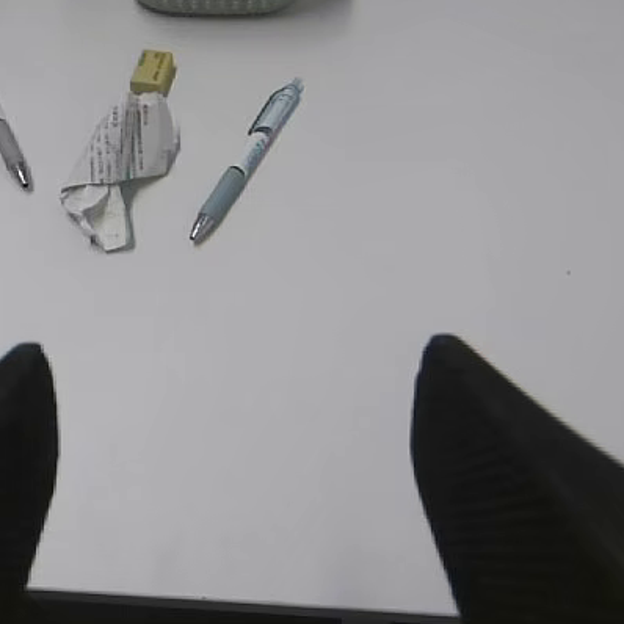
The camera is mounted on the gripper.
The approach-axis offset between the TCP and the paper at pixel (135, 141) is 31.6 centimetres.
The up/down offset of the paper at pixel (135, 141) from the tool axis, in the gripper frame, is 5.6 centimetres down.
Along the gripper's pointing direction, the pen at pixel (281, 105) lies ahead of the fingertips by 36.6 centimetres.
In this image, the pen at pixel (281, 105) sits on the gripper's right.
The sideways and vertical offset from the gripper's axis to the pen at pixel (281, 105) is 3.2 centimetres to the right and 5.0 centimetres down.
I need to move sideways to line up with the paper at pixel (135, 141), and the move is 5.3 centimetres to the left.
